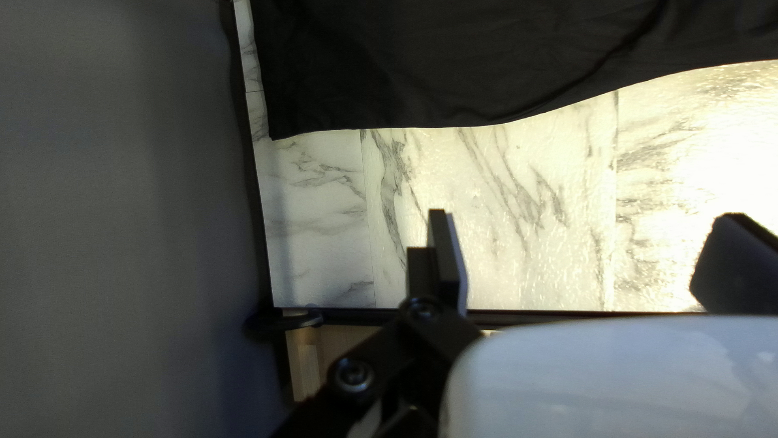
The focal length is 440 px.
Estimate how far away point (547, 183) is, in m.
0.529
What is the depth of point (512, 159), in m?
0.533
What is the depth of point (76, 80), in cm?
39.2
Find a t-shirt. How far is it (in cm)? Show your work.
Location: (487, 65)
Opposite edges: (261, 69), (689, 69)
Size in the image = 689 - 261 = 428 px
Real size ≈ 50.5 cm
Distance = focal length * real size / size in the image = 440 * 50.5 / 428 = 51.9 cm
